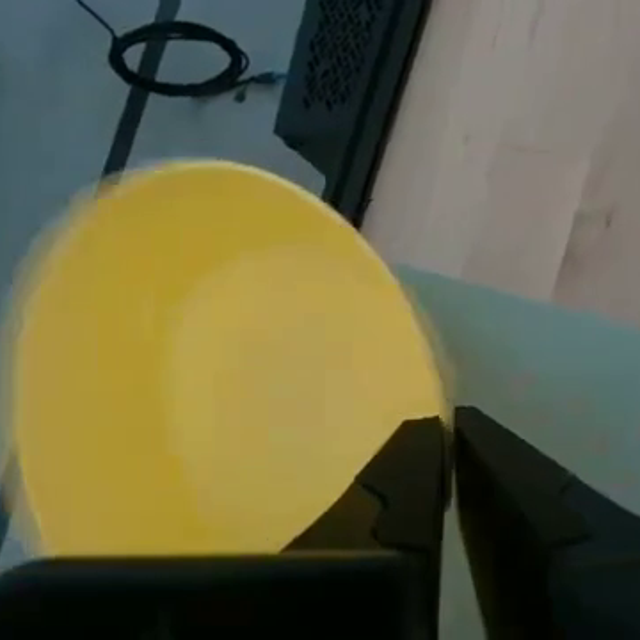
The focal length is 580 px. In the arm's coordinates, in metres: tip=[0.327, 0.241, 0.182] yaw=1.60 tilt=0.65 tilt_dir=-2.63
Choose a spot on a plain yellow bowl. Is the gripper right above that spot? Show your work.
Plain yellow bowl: pixel (217, 356)
Spot straight below the gripper: (534, 441)
Offset right in the picture ≈ -0.070 m
Offset up in the picture ≈ 0.021 m
Picture right, in the arm's axes = (cos(yaw), sin(yaw)) = (cos(1.60), sin(1.60)) = (-0.029, 1.000)
Picture up, in the arm's axes = (-sin(yaw), cos(yaw)) = (-1.000, -0.029)
Move = offset right × picture right + offset up × picture up = -0.070 × (-0.029, 1.000) + 0.021 × (-1.000, -0.029) = (-0.019, -0.071) m
New position = tip + move = (0.327, 0.241) + (-0.019, -0.071) = (0.308, 0.170) m
Length of the move = √((-0.019)² + (-0.071)²) = 0.073 m
Lined up (within 0.02 m)? 0.073 ≥ 0.02, so no
